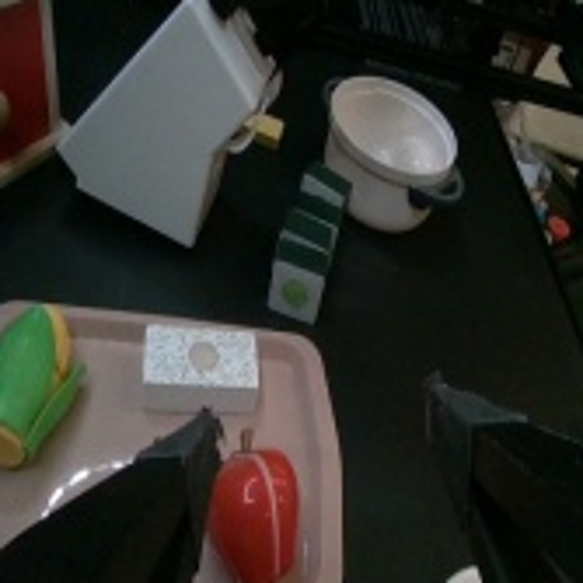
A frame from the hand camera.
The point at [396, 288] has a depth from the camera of 17.6in.
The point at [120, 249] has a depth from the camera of 16.0in.
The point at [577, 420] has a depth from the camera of 16.0in.
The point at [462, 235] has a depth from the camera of 19.9in.
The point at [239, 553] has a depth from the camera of 10.7in.
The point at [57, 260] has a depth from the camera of 15.4in.
